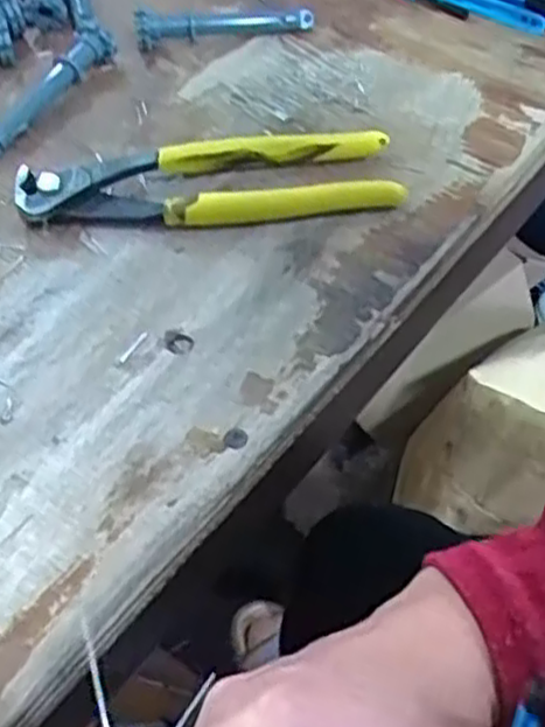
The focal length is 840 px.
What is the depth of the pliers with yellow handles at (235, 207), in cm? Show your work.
Opposite edges: (18, 214), (397, 182)
Physical size: about 17.2 cm
Size in the image = sqrt((397 - 18)^2 + (214 - 182)^2) = 380 px
Depth = focal length * physical size / size in the image = 840 * 17.2 / 380 = 38.0 cm
